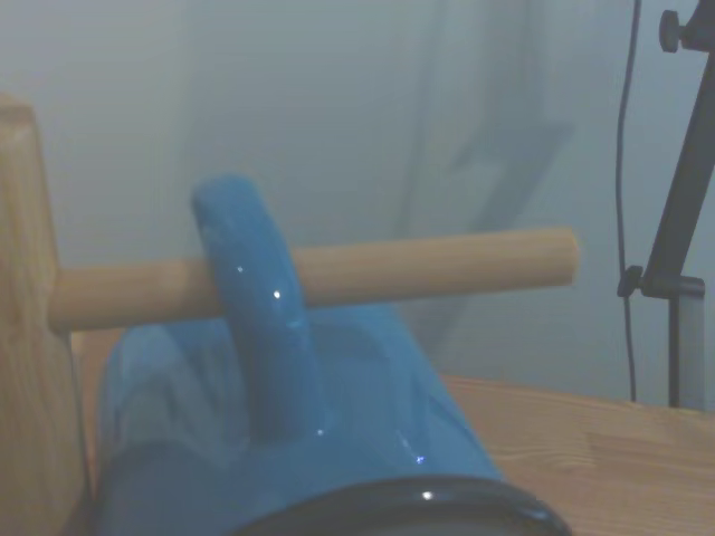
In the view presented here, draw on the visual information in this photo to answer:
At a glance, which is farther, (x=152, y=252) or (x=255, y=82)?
(x=152, y=252)

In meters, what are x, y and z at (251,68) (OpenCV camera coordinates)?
(-0.111, -0.218, 0.738)

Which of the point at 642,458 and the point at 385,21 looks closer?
the point at 642,458

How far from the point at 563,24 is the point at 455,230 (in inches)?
9.90

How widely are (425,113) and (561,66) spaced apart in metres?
0.149

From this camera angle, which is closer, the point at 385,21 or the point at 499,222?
the point at 385,21

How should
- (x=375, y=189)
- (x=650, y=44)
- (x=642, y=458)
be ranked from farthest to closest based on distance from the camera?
(x=375, y=189)
(x=650, y=44)
(x=642, y=458)

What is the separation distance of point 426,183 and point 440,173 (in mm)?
20

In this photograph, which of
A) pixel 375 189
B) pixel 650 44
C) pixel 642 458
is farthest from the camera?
pixel 375 189

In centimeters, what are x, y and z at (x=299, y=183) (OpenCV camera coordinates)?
(-6.5, -10.3, 79.8)

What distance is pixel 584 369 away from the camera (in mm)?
909

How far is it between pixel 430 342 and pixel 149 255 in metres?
0.374

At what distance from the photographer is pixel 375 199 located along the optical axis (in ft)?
2.638

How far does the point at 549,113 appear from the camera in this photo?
751mm

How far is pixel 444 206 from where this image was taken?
0.806m

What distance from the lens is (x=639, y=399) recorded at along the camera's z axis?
3.008 feet

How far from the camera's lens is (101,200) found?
816 millimetres

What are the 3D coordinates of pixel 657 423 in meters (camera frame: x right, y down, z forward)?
(0.237, 0.120, 0.544)

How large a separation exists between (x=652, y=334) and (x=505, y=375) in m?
0.190

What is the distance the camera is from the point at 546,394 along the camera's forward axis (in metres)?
0.554

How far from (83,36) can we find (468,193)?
452 millimetres

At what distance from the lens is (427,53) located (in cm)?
72.4

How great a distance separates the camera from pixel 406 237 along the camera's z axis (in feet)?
2.715
